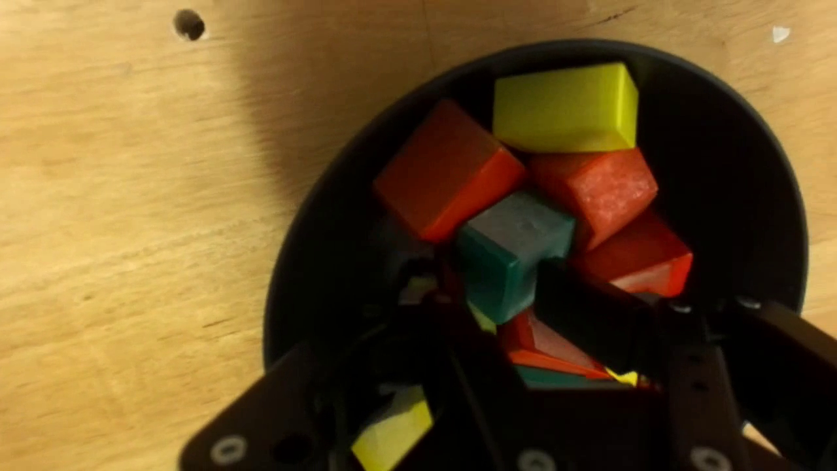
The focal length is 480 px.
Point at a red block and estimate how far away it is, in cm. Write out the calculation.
Location: (451, 173)
Opposite edges: (402, 221), (490, 133)
Span in the image = √((490 − 402)² + (221 − 133)²) = 124 px
Actual span ≈ 3.8 cm
Distance = focal length × actual span ÷ span in the image = 480 × 3.8 ÷ 124 = 14.7 cm
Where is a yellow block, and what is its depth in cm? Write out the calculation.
Location: (565, 111)
Opposite edges: (563, 69), (566, 152)
Span in the image = √((566 − 563)² + (152 − 69)²) = 83 px
Actual span ≈ 2.4 cm
Distance = focal length × actual span ÷ span in the image = 480 × 2.4 ÷ 83 = 13.9 cm
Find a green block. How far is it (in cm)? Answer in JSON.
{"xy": [513, 229], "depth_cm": 14.7}
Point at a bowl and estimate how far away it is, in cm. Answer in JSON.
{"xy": [739, 183], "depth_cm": 15.2}
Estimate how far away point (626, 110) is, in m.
0.131
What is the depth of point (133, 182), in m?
0.174
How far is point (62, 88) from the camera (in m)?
0.161
